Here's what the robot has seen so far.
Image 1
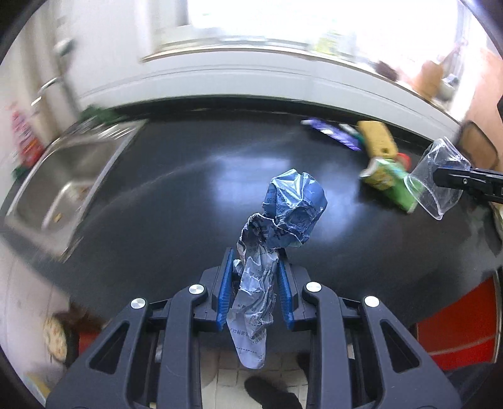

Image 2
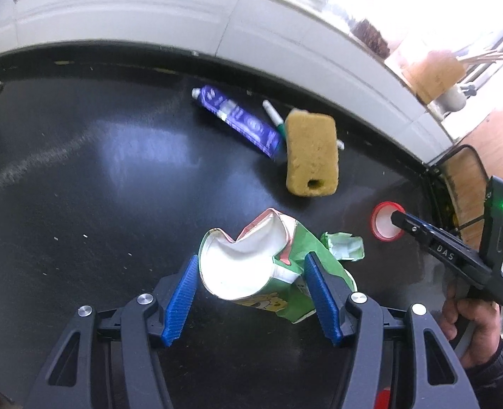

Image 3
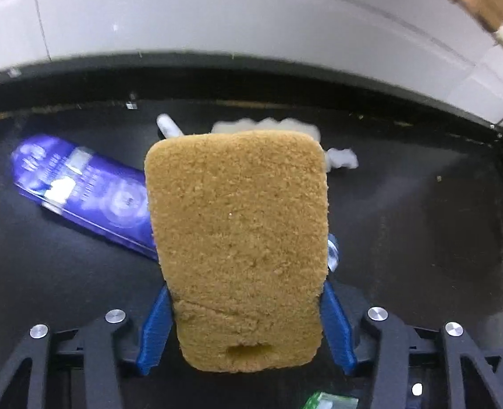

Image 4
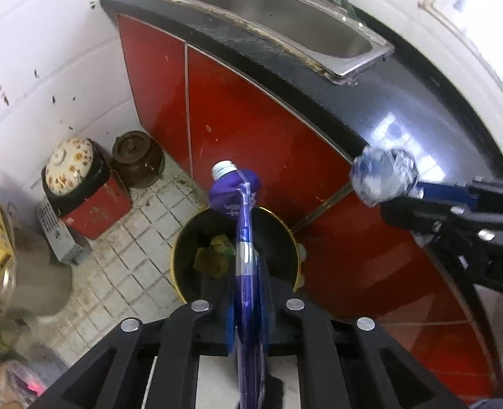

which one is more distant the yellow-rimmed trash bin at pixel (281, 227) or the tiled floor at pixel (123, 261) the tiled floor
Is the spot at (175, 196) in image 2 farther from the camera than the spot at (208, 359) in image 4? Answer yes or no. no
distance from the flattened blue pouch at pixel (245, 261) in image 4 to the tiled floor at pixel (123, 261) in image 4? 0.899 m
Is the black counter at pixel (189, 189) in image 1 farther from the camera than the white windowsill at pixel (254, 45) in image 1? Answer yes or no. no
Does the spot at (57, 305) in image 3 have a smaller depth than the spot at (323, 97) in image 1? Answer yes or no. yes
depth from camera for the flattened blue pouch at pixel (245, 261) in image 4 0.088 m
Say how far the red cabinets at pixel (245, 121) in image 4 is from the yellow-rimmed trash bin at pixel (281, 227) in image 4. 0.215 m
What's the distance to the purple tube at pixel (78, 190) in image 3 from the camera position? 0.145 m
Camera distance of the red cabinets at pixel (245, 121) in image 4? 0.385 m
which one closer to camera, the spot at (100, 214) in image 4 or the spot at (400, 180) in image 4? the spot at (400, 180) in image 4
